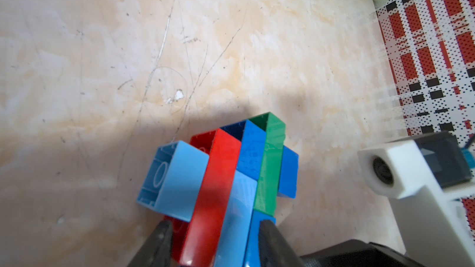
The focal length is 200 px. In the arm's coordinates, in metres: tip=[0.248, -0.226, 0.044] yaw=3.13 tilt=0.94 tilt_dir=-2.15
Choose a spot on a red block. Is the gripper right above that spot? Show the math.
Red block: at (222, 164)
Going straight down, the gripper lands at: (212, 230)
Gap right in the image ≈ 0.006 m
Gap up in the image ≈ 0.029 m
Image right, in the arm's axes = (cos(yaw), sin(yaw)) = (cos(3.13), sin(3.13)) = (-1.000, 0.012)
Image up, in the arm's axes = (-sin(yaw), cos(yaw)) = (-0.012, -1.000)
Move = gap right × image right + gap up × image up = 0.006 × (-1.000, 0.012) + 0.029 × (-0.012, -1.000) = (-0.006, -0.029) m
Target = tip + move = (0.248, -0.226) + (-0.006, -0.029) = (0.242, -0.255) m
Length of the move = √((-0.006)² + (-0.029)²) = 0.030 m
Lined up (within 0.02 m)? 0.030 ≥ 0.02, so no
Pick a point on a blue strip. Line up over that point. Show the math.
Blue strip: at (235, 234)
Going straight down, the gripper lands at: (212, 230)
Gap right in the image ≈ 0.014 m
Gap up in the image ≈ -0.004 m
Image right, in the arm's axes = (cos(yaw), sin(yaw)) = (cos(3.13), sin(3.13)) = (-1.000, 0.012)
Image up, in the arm's axes = (-sin(yaw), cos(yaw)) = (-0.012, -1.000)
Move = gap right × image right + gap up × image up = 0.014 × (-1.000, 0.012) + (-0.004) × (-0.012, -1.000) = (-0.014, 0.004) m
Target = tip + move = (0.248, -0.226) + (-0.014, 0.004) = (0.234, -0.222) m
Length of the move = √((-0.014)² + 0.004²) = 0.015 m
Lined up already (within 0.02 m)? 0.015 < 0.02, so yes
